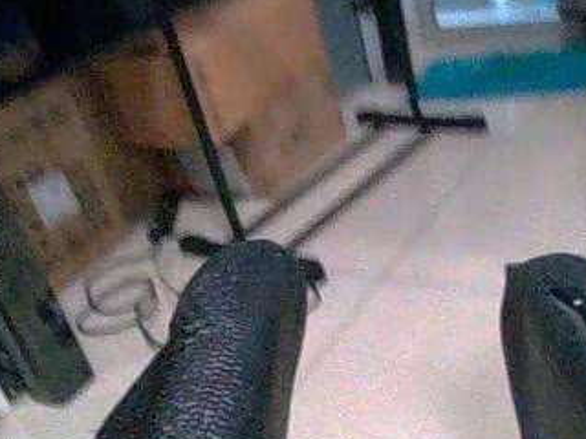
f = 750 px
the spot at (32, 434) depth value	1.20 m
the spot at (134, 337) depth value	1.35 m
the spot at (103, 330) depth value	1.40 m
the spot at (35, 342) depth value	1.19 m
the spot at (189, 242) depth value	1.55 m
